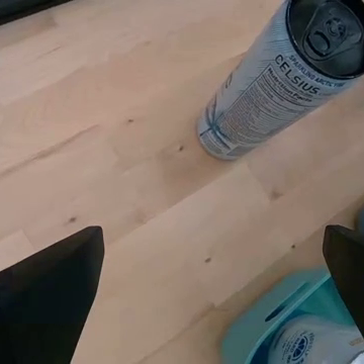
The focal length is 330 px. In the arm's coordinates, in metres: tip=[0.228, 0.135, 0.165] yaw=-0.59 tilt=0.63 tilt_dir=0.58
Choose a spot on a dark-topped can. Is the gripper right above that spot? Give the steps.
Dark-topped can: pixel (285, 77)
Going straight down, the gripper lands at: (142, 253)
Gap right in the picture ≈ 0.053 m
Gap up in the picture ≈ 0.087 m
Picture right, in the arm's axes = (cos(yaw), sin(yaw)) = (cos(-0.59), sin(-0.59)) = (0.831, -0.556)
Picture up, in the arm's axes = (-sin(yaw), cos(yaw)) = (0.556, 0.831)
Move = gap right × picture right + gap up × picture up = 0.053 × (0.831, -0.556) + 0.087 × (0.556, 0.831) = (0.092, 0.043) m
New position = tip + move = (0.228, 0.135) + (0.092, 0.043) = (0.320, 0.178) m
Length of the move = √(0.092² + 0.043²) = 0.102 m
Lined up (within 0.02 m)? 0.102 ≥ 0.02, so no
